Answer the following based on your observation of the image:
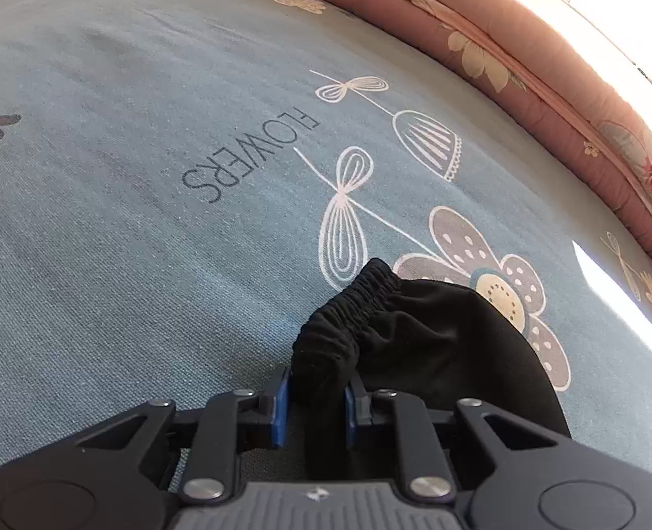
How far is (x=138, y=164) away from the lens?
0.685ft

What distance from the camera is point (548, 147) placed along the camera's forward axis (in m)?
0.59

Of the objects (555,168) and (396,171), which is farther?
(555,168)

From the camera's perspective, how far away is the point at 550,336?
270 millimetres

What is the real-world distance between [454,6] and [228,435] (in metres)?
0.72

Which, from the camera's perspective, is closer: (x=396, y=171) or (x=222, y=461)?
(x=222, y=461)

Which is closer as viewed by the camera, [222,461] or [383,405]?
[222,461]

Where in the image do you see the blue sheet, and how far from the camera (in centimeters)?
(88, 225), 17.4 centimeters

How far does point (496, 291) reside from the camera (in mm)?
268

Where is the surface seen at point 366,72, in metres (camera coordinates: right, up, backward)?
(0.049, 0.229, -0.416)

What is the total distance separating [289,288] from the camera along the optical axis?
0.655 ft

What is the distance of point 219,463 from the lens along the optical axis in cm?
6.3

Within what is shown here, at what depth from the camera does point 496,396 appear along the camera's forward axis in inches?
6.41

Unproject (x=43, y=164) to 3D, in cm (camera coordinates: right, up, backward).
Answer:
(-17.2, 6.4, -18.3)

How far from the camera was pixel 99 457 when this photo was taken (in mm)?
58

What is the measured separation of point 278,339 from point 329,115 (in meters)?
0.22

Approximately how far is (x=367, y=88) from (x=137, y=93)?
0.792 feet

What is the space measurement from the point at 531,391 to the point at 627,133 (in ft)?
2.01
